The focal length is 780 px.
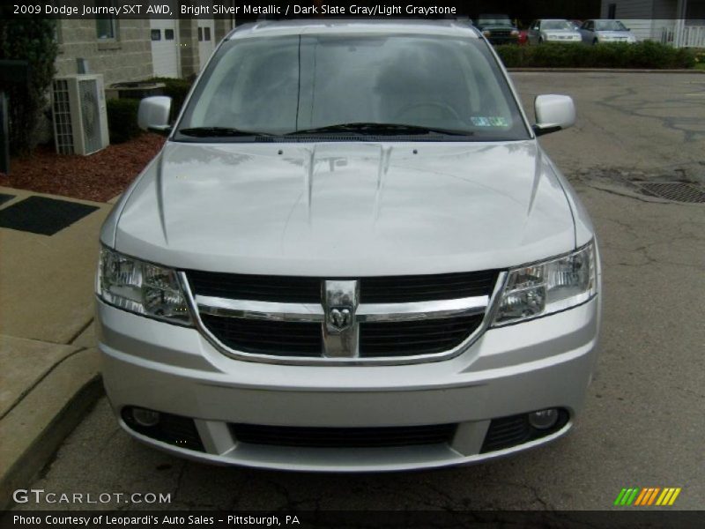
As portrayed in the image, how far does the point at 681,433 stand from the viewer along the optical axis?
3.46m

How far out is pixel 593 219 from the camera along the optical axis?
6.86m

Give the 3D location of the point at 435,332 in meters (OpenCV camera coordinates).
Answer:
(0.28, 0.23, 2.61)

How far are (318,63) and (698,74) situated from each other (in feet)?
75.5

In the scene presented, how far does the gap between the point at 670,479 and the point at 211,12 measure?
18.6 meters

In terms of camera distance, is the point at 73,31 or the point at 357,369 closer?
the point at 357,369

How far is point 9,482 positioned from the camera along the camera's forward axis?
9.91 feet

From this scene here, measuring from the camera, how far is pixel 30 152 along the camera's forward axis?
8078 mm

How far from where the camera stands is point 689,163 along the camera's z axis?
9406 mm

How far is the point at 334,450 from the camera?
2656 mm

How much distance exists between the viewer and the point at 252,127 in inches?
155

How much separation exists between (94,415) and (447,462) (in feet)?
6.11

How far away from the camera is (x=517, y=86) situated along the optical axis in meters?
19.7

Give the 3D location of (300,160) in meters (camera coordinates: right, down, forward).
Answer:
(-0.23, -0.47, 3.46)

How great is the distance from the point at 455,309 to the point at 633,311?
267cm

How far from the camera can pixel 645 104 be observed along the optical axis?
15.5m

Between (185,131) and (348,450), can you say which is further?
(185,131)

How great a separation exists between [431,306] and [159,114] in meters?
2.44

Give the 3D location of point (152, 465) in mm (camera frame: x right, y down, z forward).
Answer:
(-838, 842, 3242)

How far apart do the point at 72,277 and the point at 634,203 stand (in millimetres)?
5277

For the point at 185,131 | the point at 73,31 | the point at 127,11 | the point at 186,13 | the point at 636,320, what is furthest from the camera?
the point at 186,13

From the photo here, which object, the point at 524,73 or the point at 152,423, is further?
the point at 524,73

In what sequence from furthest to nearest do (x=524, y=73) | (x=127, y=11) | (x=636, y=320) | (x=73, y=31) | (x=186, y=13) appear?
(x=524, y=73) → (x=186, y=13) → (x=127, y=11) → (x=73, y=31) → (x=636, y=320)
